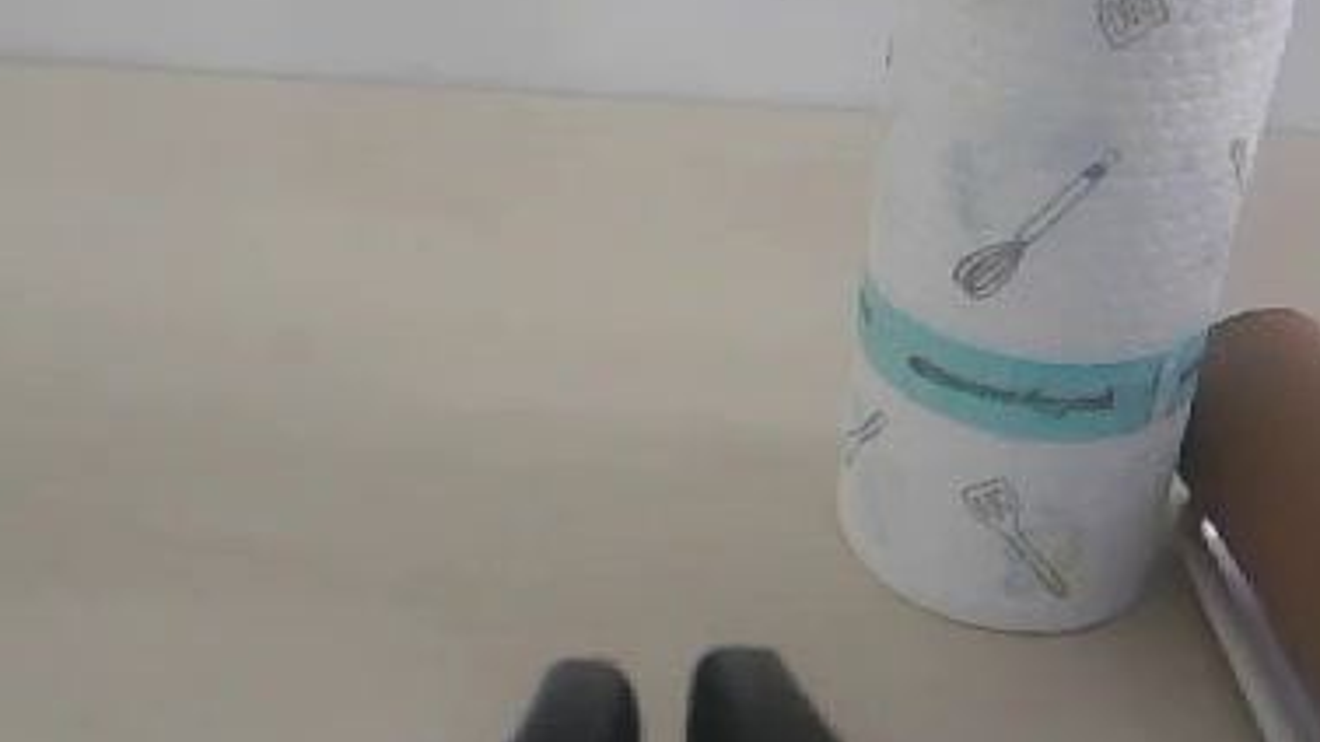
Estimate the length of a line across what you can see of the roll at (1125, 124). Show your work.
Actual span ≈ 7.7 cm
Opposite edges: (890, 97), (1258, 140)
Span in pixels = sqrt((1258 - 890)^2 + (140 - 97)^2) = 371 px
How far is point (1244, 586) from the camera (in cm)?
43.6
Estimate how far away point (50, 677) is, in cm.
38.9
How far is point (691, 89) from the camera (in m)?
0.69
